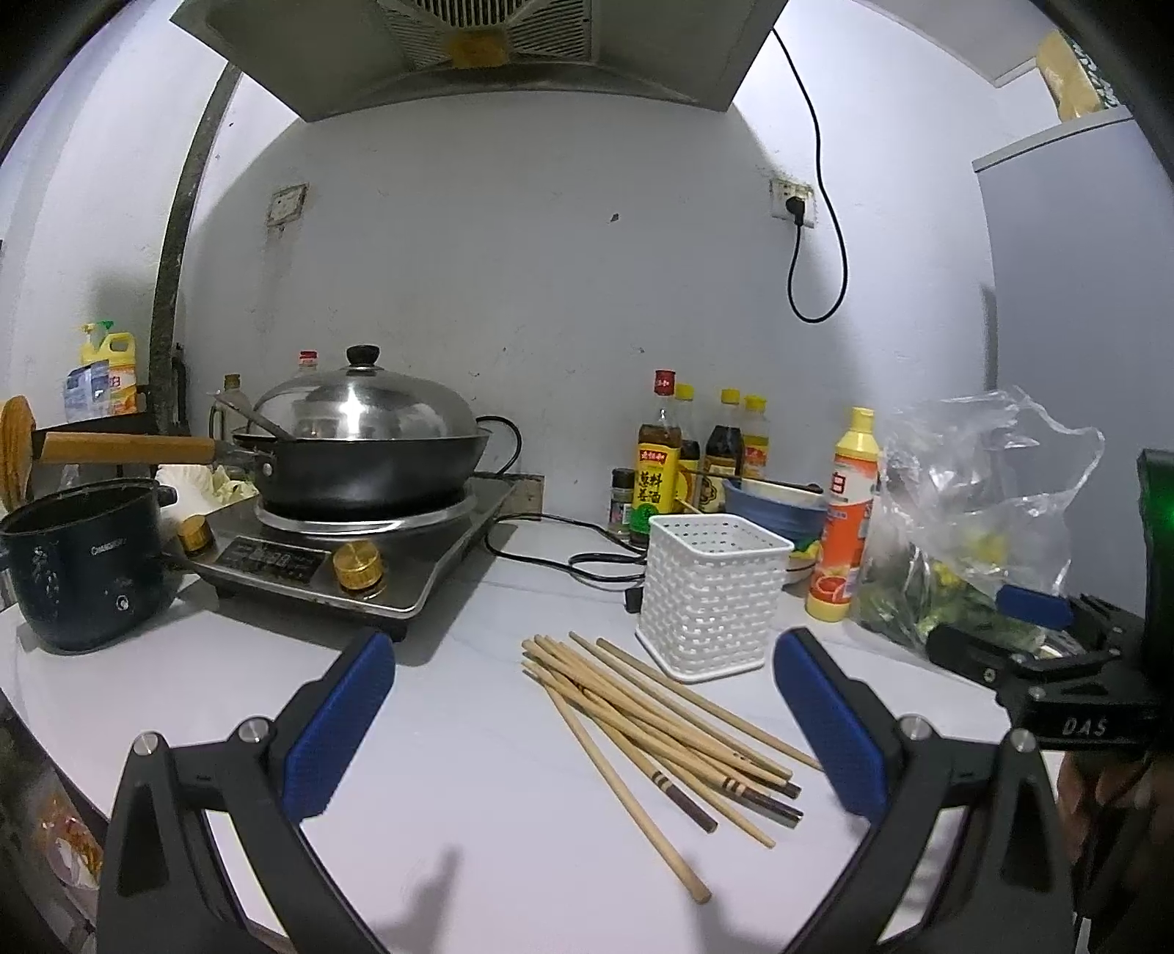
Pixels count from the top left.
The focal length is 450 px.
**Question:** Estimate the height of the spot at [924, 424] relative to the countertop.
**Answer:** The spot at [924, 424] is 23.7 cm above the countertop.

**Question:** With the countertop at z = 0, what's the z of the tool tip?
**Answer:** The tool tip's height over the countertop is 16.0 cm.

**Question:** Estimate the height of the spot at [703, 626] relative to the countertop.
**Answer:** Relative to the countertop, the height of the spot at [703, 626] is 5.7 cm.

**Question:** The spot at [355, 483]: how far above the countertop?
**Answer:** Relative to the countertop, the height of the spot at [355, 483] is 13.4 cm.

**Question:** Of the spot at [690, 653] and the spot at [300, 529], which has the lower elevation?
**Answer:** Of the spot at [690, 653] and the spot at [300, 529], the spot at [690, 653] is lower.

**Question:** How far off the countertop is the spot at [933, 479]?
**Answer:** Relative to the countertop, the height of the spot at [933, 479] is 18.7 cm.

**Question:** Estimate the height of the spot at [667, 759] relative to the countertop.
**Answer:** Measured up from the countertop, the spot at [667, 759] is at 0.0 cm.

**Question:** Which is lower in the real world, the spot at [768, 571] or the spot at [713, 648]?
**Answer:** The one that's lower is the spot at [713, 648].

